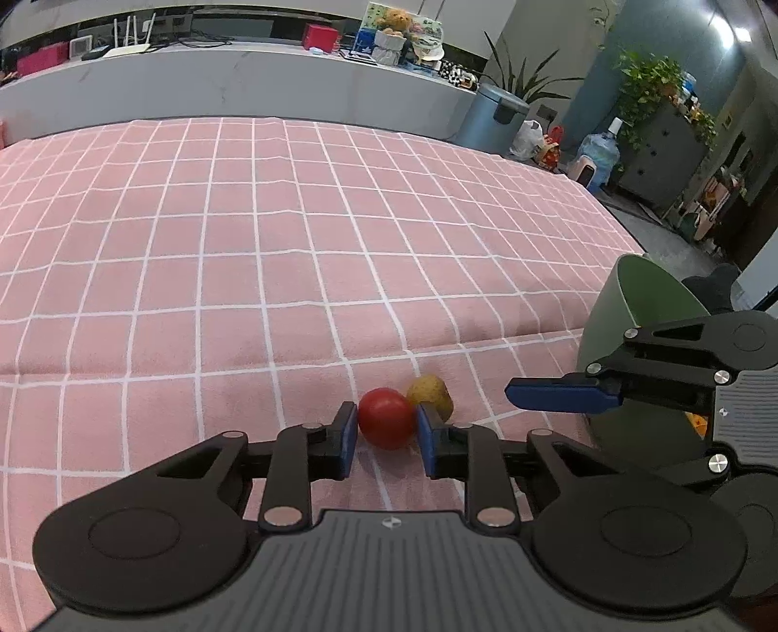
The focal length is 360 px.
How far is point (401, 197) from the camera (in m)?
0.330
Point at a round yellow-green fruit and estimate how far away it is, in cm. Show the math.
Pixel: (431, 389)
Endpoints: (411, 384), (453, 405)
Span in the image = sqrt((453 - 411)^2 + (405 - 384)^2) = 47 px
Actual span: about 2.3 cm
Depth = focal length * actual span / span in the image = 360 * 2.3 / 47 = 17.6 cm
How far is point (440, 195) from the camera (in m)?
0.358
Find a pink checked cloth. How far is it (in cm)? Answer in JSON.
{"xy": [198, 279], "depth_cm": 19.8}
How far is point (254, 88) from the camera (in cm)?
118.4
